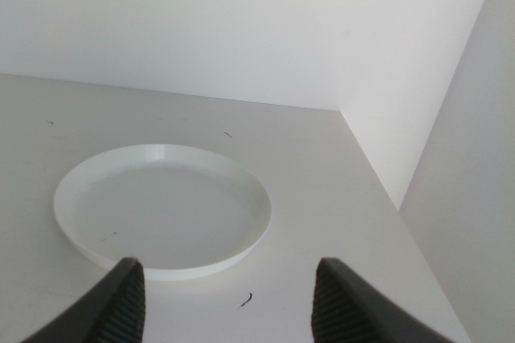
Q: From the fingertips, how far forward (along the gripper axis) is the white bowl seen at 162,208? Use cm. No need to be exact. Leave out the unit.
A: 25
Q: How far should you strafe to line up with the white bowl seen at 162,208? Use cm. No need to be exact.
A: 5 left
